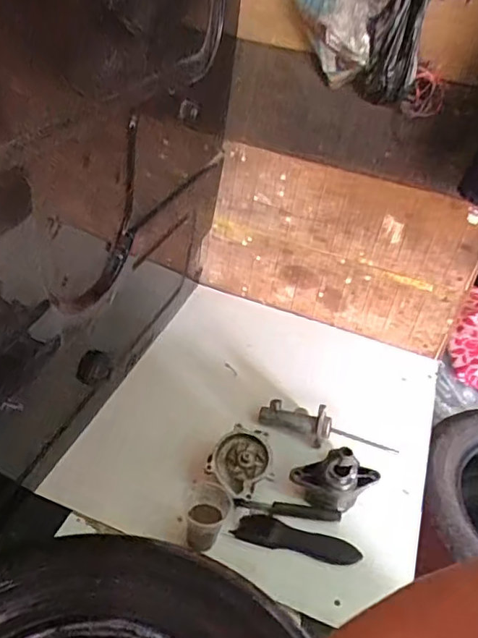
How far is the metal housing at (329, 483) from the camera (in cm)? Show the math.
Opposite edges: (306, 501), (354, 453)
Actual span across the line of sight ≈ 10.5 cm
Span in pixels = √((354 - 306)² + (501 - 453)²) = 68 px
Focal length ≈ 550 px
Distance = focal length · actual span / span in pixels = 550 · 10.5 / 68 = 84.9 cm
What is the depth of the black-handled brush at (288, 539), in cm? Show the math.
Opposite edges: (238, 524), (362, 556)
Actual span across the line of sight ≈ 18.9 cm
Span in pixels = √((362 - 238)² + (556 - 524)²) = 128 px
Distance = focal length · actual span / span in pixels = 550 · 18.9 / 128 = 81.2 cm
